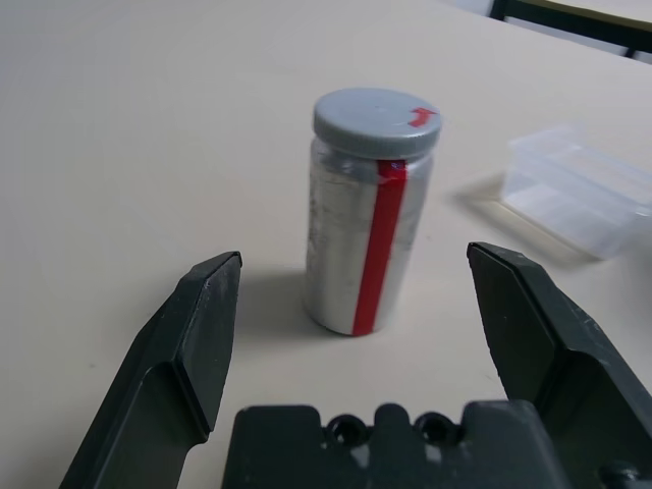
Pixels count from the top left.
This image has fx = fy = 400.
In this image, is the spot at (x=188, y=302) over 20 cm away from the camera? No.
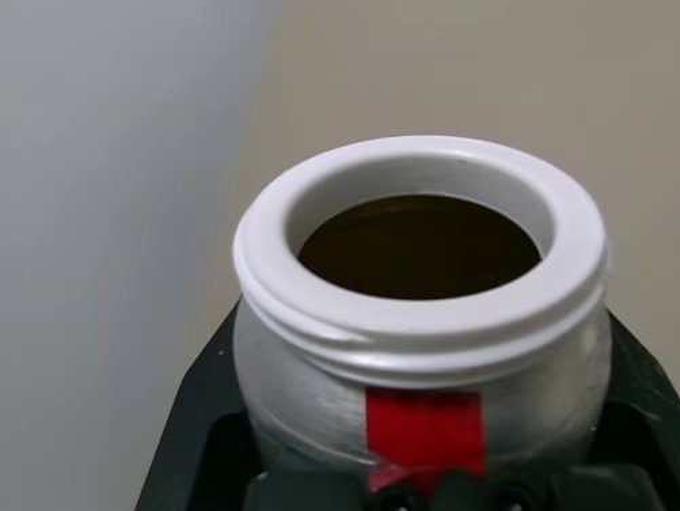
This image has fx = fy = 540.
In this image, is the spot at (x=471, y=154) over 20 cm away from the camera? No.
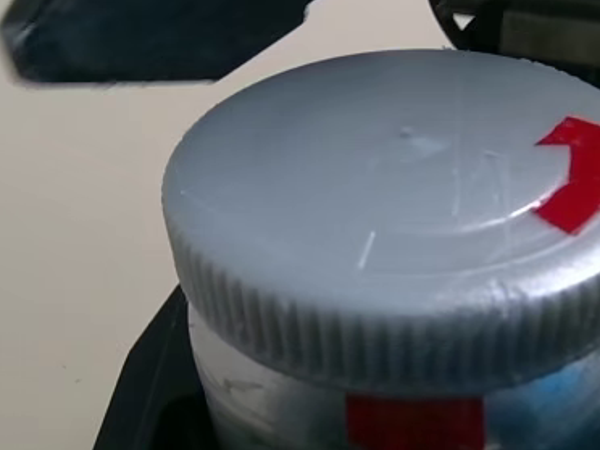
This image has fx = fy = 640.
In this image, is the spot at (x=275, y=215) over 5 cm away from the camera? Yes.
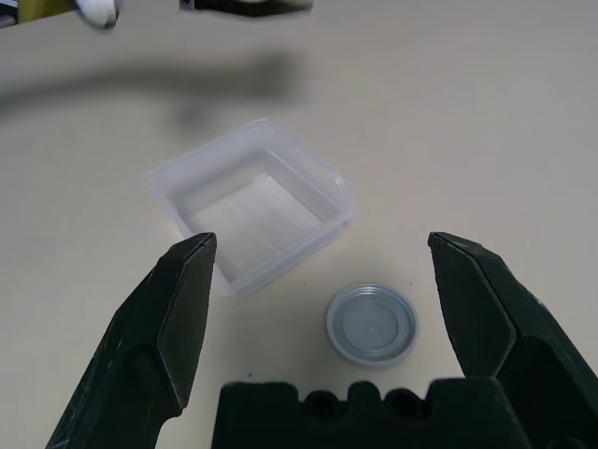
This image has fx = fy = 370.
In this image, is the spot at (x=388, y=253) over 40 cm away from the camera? No.
